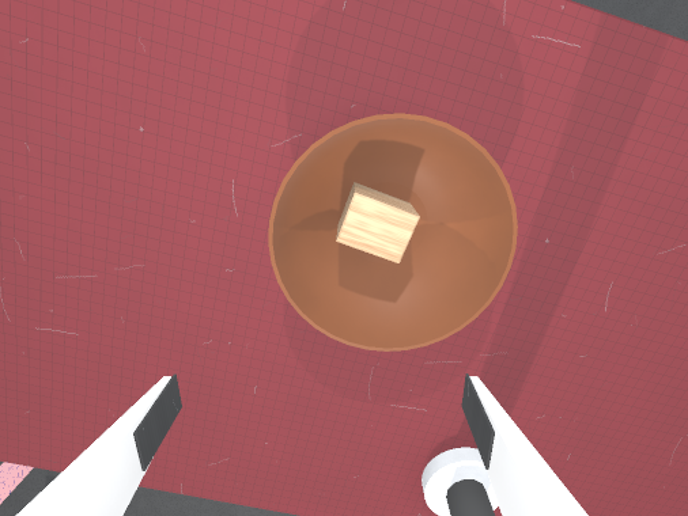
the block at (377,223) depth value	272 mm
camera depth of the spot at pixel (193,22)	279 mm
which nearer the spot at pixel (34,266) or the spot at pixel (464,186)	the spot at pixel (464,186)
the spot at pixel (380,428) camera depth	408 mm
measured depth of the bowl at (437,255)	328 mm
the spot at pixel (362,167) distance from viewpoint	303 mm
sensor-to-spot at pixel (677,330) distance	362 mm
